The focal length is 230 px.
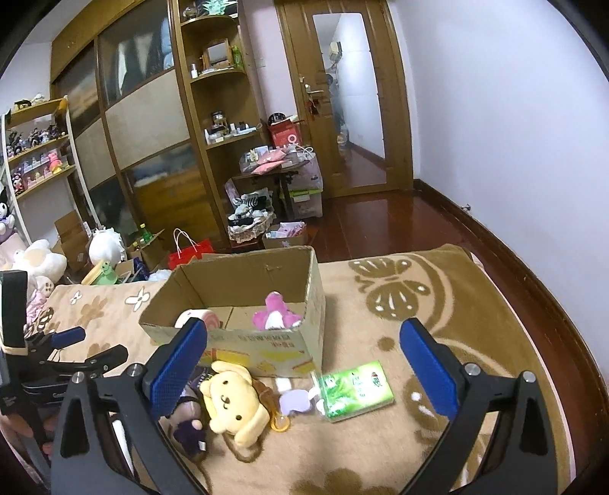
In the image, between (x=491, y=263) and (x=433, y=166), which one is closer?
(x=491, y=263)

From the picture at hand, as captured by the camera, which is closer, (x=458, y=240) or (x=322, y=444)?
(x=322, y=444)

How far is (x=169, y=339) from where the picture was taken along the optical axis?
0.265 meters

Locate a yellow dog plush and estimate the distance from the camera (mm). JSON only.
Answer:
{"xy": [232, 400], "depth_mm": 217}

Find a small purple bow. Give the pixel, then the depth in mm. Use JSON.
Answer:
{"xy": [293, 402], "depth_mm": 226}

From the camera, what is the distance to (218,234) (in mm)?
1547

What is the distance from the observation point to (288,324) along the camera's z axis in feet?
0.953

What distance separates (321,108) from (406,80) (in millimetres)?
787

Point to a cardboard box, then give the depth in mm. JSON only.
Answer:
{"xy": [267, 343], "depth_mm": 233}

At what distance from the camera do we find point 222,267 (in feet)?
1.212

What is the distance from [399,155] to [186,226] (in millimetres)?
1810

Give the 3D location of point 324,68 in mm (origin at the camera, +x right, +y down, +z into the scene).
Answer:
(166, -1435, 1410)

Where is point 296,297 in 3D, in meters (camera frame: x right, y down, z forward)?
(-0.011, 0.073, 0.384)

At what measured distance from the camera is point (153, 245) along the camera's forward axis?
3.941ft

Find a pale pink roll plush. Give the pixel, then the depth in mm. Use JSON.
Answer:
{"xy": [211, 318], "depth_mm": 348}

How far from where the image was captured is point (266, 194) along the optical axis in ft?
5.148

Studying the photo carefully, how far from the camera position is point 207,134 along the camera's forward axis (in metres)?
1.177

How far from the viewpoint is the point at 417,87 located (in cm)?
137.6

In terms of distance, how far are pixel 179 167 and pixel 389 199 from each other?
5.370 feet

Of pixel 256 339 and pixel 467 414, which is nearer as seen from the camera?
pixel 467 414

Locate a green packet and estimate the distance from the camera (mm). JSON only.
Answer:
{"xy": [356, 390], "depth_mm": 218}

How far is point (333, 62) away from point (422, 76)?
71.0cm
